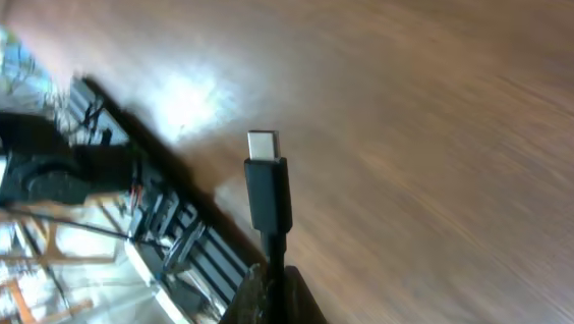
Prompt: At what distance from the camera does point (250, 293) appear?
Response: 7.3 cm

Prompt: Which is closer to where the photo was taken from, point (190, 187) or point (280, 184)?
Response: Point (280, 184)

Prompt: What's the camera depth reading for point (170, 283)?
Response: 39.2 cm

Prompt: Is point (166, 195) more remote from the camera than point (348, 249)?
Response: Yep

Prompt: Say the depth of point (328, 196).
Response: 30.0 cm

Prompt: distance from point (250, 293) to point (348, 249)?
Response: 23.2 cm

